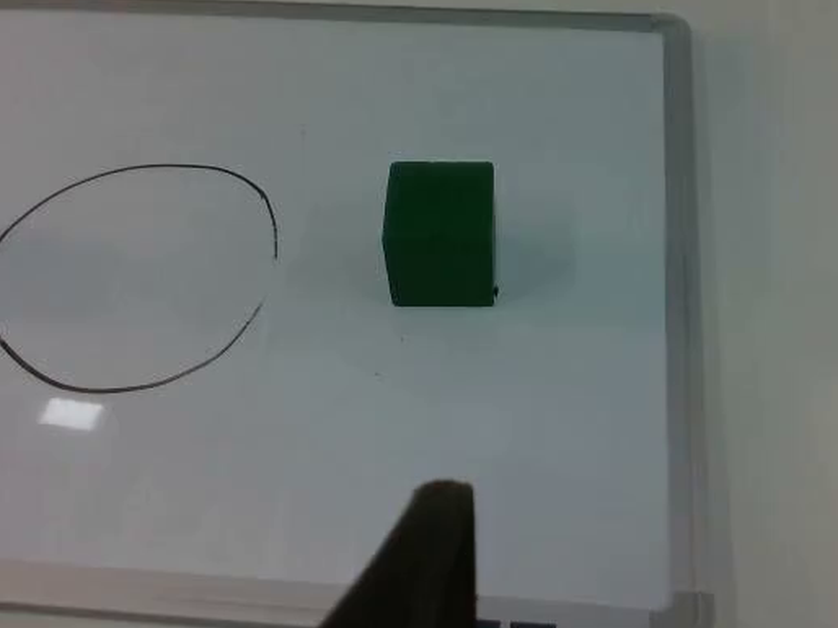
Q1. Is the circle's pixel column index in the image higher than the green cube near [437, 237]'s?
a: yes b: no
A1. b

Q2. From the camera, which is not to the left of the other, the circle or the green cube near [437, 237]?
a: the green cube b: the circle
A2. a

